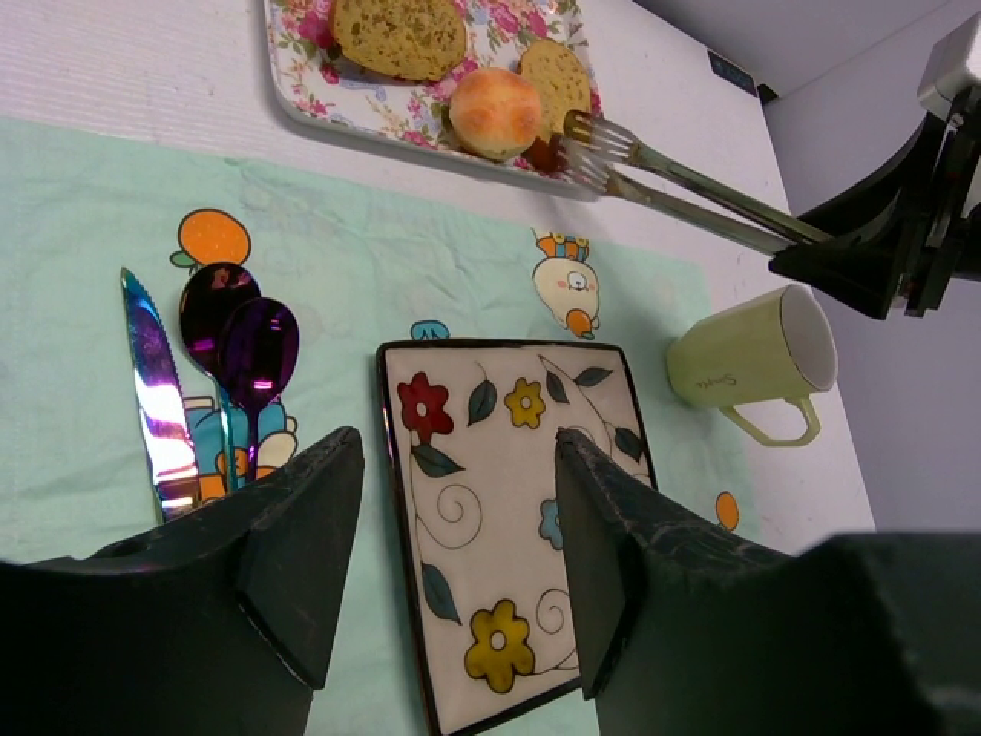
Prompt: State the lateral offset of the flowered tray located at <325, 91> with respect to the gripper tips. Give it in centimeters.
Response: Roughly 9cm to the left.

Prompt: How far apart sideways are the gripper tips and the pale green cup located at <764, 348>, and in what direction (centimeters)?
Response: From here, 21cm to the right.

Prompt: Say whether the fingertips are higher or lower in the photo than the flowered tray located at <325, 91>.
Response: In the photo, the fingertips appear lower than the flowered tray located at <325, 91>.

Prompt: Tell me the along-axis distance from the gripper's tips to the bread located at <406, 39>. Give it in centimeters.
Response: Something like 33cm.

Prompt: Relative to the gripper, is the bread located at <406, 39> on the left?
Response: yes

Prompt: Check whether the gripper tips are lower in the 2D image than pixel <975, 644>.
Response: No.

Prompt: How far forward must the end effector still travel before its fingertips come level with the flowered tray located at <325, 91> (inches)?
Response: 11in from the fingertips.

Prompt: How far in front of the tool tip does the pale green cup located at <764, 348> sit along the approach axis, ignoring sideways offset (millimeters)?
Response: About 207mm, forward only.

